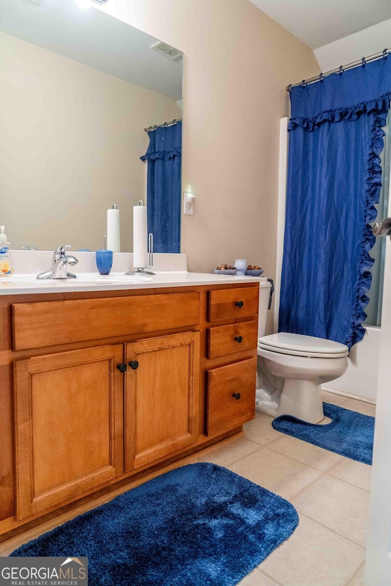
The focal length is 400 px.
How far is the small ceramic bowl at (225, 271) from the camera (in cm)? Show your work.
Edge pixels: (214, 272), (236, 272)
Real size ≈ 12.3 cm
Apparent size = 236 - 214 = 22 px
Depth = focal length * real size / apparent size = 400 * 12.3 / 22 = 223.6 cm
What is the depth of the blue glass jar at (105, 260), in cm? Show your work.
Edge pixels: (104, 249), (104, 275)
Real size ≈ 11.5 cm
Apparent size = 275 - 249 = 26 px
Depth = focal length * real size / apparent size = 400 * 11.5 / 26 = 176.9 cm
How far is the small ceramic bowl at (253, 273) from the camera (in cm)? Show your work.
Edge pixels: (245, 272), (263, 272)
Real size ≈ 10.5 cm
Apparent size = 263 - 245 = 18 px
Depth = focal length * real size / apparent size = 400 * 10.5 / 18 = 233.3 cm
